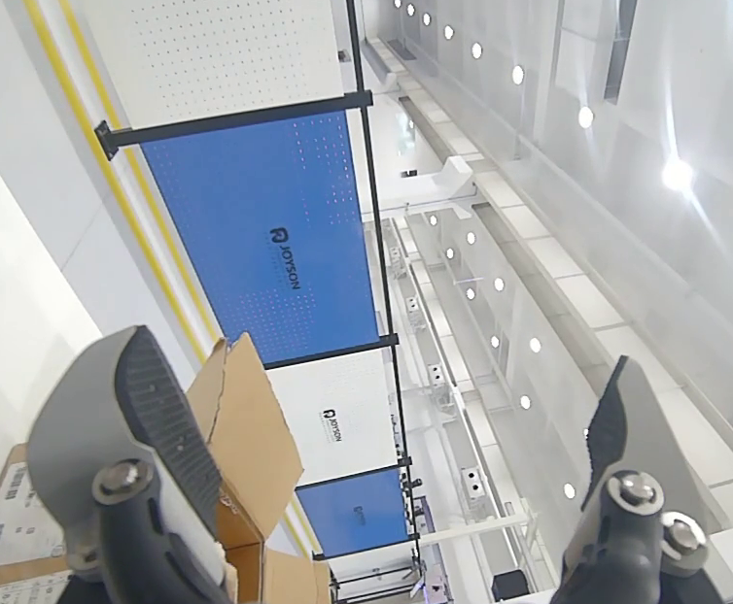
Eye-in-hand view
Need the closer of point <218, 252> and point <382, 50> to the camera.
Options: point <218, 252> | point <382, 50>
point <218, 252>

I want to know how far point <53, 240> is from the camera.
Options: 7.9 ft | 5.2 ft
5.2 ft

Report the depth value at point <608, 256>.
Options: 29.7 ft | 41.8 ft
29.7 ft

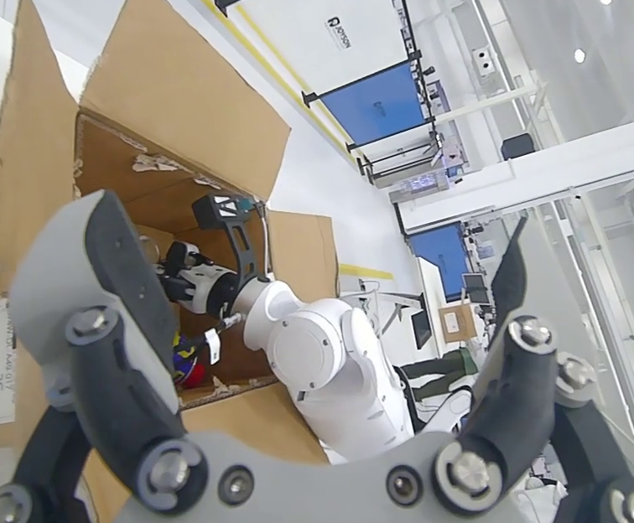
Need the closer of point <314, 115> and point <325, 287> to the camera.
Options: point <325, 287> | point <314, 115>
point <325, 287>

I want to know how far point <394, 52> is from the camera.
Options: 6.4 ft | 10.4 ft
10.4 ft

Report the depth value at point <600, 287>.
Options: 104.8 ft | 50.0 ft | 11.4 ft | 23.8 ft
23.8 ft

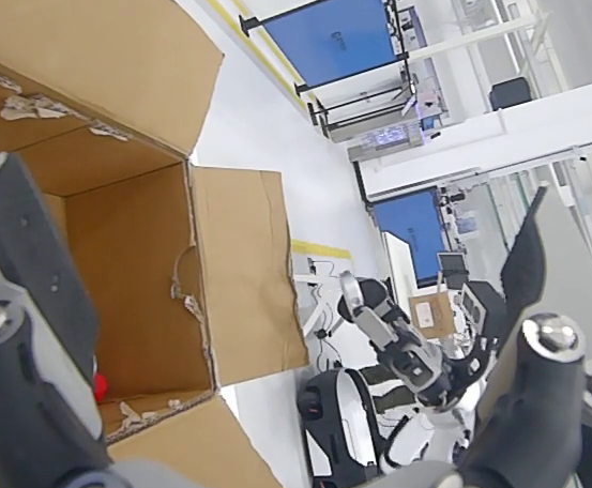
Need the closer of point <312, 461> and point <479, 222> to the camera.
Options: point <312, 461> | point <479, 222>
point <312, 461>

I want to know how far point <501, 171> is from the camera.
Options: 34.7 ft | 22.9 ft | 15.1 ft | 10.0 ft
22.9 ft

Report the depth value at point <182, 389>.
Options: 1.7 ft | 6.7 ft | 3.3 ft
1.7 ft

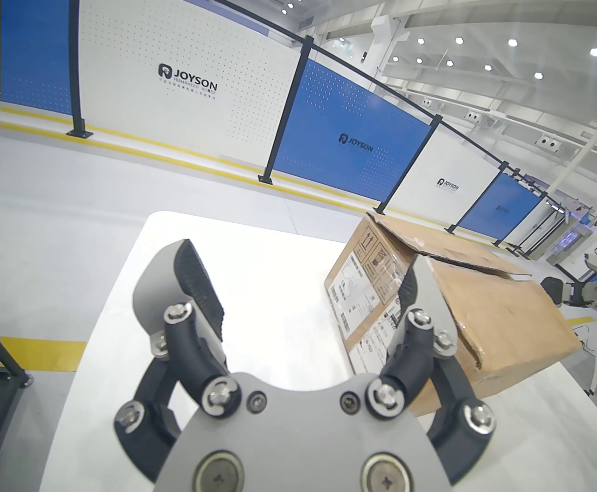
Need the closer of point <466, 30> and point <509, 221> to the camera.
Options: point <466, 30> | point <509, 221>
point <509, 221>

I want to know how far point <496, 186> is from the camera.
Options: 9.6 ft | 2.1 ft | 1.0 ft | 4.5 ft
9.6 ft

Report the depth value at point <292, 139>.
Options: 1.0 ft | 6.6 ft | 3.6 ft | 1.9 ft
6.6 ft

